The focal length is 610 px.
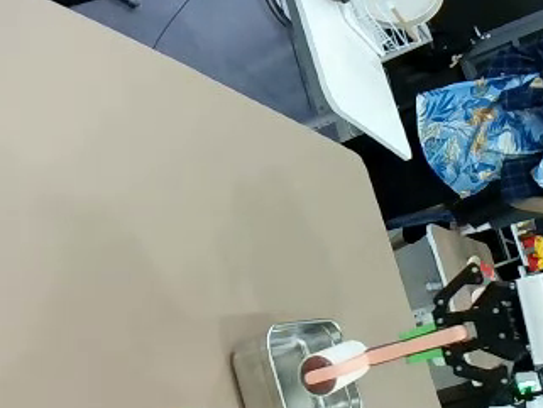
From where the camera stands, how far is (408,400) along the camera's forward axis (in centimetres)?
99.0

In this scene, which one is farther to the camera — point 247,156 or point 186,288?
point 247,156

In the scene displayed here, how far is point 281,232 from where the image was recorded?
2.717 ft

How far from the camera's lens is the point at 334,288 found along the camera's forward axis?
0.91 meters

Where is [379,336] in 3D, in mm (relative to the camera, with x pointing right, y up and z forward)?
(178, -219, 994)

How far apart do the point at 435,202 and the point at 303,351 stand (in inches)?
61.08

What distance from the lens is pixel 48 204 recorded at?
48.6cm

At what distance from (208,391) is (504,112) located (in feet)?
5.32

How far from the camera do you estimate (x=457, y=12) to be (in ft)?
15.21

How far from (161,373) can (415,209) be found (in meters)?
1.74

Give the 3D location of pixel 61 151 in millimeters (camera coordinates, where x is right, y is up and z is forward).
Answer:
(-186, 48, 522)

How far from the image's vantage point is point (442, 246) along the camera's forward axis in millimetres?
2165

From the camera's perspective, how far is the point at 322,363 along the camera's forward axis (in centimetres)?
59.1

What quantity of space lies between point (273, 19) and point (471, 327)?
122.08 inches

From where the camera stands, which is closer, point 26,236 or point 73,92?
point 26,236

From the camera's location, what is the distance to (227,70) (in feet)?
8.93

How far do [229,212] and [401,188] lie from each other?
1.48 m

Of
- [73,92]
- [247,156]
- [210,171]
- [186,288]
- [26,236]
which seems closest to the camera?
[26,236]

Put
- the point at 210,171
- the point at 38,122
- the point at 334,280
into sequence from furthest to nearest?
the point at 334,280, the point at 210,171, the point at 38,122

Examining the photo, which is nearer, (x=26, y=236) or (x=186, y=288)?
(x=26, y=236)

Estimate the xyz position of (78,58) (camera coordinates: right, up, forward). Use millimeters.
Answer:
(-194, 145, 585)

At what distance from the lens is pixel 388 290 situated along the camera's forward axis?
1108 millimetres

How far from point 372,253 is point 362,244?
40mm
